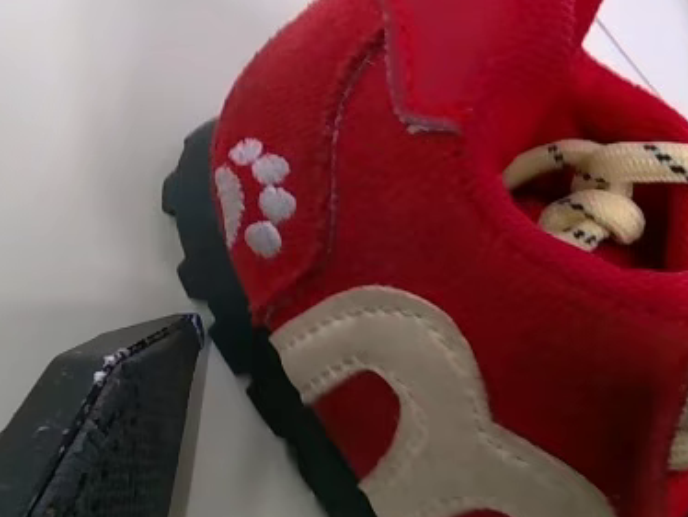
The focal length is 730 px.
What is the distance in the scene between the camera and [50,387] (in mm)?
74

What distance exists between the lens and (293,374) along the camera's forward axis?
99 mm

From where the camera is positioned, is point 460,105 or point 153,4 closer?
point 460,105

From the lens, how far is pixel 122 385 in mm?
75

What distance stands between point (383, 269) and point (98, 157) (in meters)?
0.046

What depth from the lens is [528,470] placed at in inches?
3.34

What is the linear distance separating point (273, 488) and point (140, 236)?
41 millimetres

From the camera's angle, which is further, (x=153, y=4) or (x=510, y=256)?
(x=153, y=4)

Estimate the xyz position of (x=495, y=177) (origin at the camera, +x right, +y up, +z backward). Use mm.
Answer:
(17, 9, -82)

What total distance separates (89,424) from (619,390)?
0.178 ft

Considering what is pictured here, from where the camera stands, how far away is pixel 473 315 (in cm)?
8.4

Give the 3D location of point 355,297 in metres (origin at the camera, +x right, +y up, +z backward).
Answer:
(0.002, -0.005, -0.093)

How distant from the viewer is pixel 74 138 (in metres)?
0.105

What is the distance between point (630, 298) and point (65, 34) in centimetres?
8.8

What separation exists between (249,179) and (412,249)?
2.6 centimetres

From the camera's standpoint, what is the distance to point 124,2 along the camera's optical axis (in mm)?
120

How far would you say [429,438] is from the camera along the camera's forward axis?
0.092 meters

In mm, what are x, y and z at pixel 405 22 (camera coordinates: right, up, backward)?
(8, 28, -87)

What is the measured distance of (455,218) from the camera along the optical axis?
83 mm

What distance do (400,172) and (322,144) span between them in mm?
12
